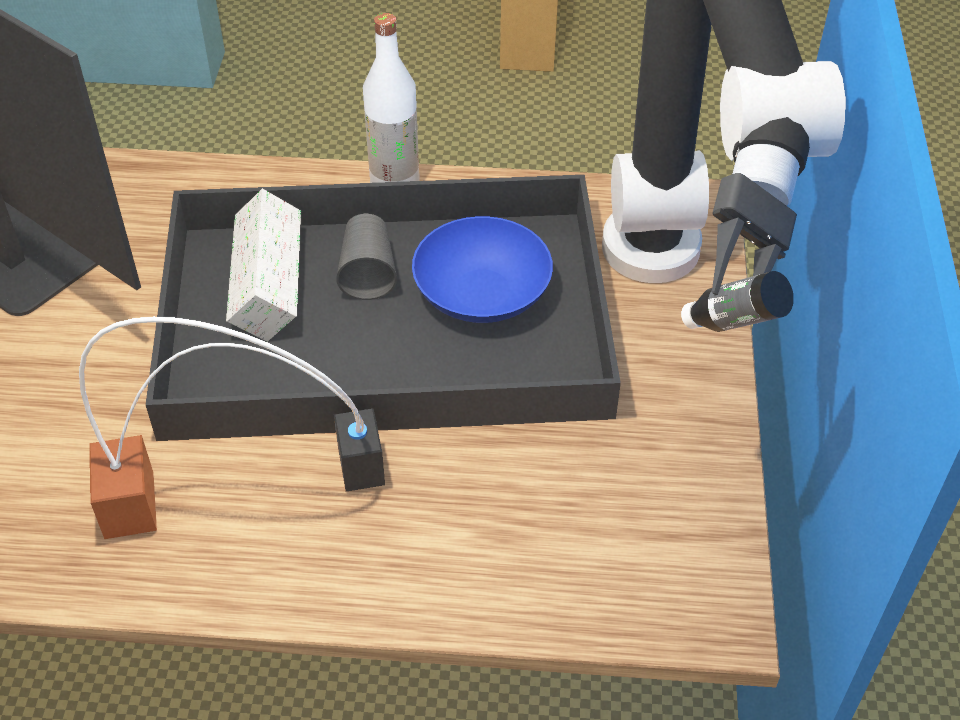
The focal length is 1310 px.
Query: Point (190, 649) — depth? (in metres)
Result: 2.29
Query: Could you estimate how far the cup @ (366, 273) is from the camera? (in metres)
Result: 1.89
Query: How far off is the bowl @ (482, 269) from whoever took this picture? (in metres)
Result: 1.90
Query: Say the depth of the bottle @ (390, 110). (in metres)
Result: 1.87
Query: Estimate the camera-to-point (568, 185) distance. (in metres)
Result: 1.94
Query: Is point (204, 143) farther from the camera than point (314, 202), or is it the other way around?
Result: point (204, 143)
